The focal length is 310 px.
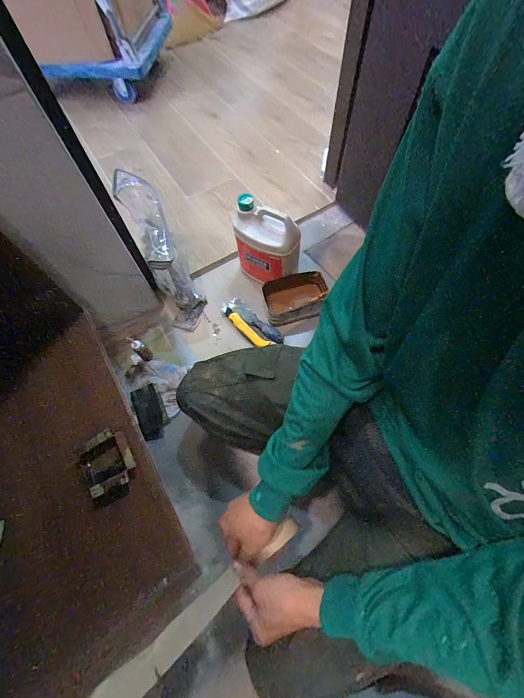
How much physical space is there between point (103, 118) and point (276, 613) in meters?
1.795

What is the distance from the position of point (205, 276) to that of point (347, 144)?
1.993 ft

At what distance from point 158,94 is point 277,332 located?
1.695 metres

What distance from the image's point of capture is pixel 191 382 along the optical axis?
0.613 meters

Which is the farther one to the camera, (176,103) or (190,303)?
(176,103)

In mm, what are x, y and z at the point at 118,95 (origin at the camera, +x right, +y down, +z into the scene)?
(-664, -1170, 1435)

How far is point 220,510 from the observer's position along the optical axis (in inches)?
28.22

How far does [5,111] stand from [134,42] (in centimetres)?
172.8

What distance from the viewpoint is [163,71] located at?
184.9 centimetres

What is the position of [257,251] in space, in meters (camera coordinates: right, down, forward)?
(-0.011, -0.262, 0.837)

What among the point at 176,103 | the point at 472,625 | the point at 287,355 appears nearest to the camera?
the point at 472,625

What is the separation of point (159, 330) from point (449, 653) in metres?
0.874

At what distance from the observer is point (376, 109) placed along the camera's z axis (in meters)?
0.893

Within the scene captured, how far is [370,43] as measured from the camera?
0.756m

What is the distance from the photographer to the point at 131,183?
0.826 meters

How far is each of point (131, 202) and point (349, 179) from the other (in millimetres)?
703

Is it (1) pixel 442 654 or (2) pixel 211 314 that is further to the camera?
(2) pixel 211 314

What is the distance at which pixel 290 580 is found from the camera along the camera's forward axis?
1.308 ft

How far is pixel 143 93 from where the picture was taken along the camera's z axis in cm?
164.2

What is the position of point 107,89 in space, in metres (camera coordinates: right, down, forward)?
(-0.660, -1.109, 1.330)

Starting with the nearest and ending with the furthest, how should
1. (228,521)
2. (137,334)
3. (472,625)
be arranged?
(472,625) → (228,521) → (137,334)

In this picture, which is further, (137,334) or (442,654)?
(137,334)

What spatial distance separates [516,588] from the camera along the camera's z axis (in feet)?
0.895
